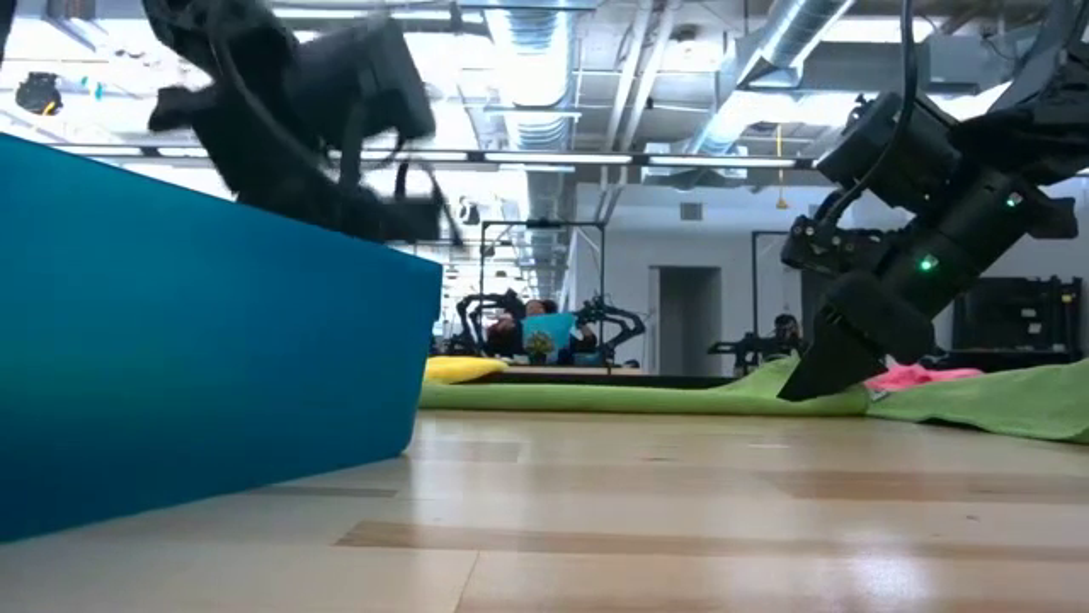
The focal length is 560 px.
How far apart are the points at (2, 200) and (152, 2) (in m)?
0.204
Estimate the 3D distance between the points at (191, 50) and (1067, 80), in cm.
53.3
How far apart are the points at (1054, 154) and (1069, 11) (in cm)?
11.5
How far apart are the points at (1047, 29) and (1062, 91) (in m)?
0.082
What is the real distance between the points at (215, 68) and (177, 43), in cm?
2.1
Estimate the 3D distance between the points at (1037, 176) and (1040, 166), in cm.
1.1
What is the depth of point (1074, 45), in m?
0.365
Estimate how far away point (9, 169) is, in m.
0.394
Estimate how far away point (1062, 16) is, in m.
0.385
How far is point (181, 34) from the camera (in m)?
0.317
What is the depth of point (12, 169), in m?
0.396
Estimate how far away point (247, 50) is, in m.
0.324
